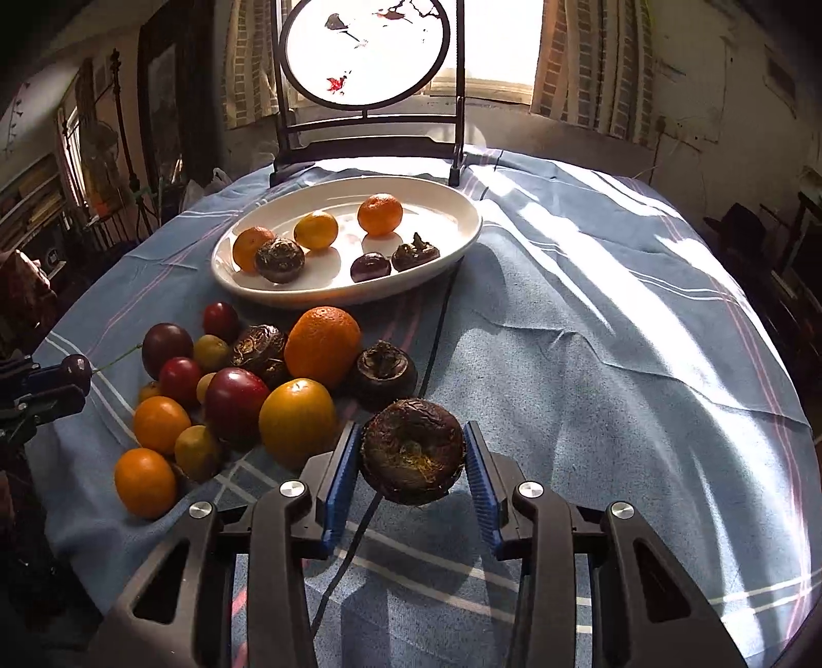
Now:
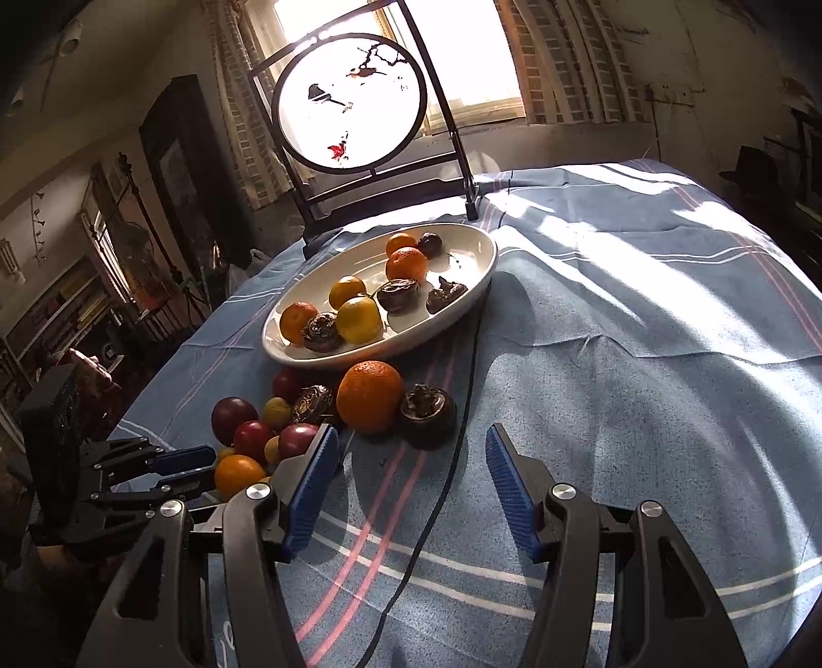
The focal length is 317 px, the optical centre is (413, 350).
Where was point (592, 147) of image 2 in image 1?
[586, 152]
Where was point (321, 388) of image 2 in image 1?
[272, 329]
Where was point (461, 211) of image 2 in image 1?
[443, 174]
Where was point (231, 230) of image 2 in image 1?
[201, 146]
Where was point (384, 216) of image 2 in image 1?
[362, 160]
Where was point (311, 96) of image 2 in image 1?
[328, 25]
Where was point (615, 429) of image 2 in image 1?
[578, 431]
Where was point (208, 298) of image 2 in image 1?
[159, 211]
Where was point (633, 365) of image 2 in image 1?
[603, 371]
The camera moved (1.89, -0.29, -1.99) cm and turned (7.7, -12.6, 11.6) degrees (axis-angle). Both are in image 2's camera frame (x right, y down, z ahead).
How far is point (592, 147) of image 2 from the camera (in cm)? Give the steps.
Same point in image 1: (586, 152)
Lens distortion: too large to triangulate
Depth by eye ≈ 81.0 cm
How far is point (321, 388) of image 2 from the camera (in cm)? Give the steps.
Same point in image 1: (272, 329)
Lens distortion: too large to triangulate
Depth by eye ≈ 21.3 cm
